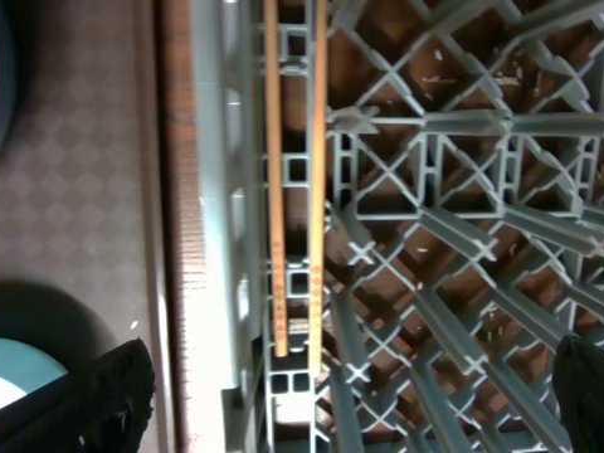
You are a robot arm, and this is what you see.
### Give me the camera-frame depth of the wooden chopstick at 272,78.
Around 21.0cm

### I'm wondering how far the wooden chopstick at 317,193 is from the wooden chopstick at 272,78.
Around 6.4cm

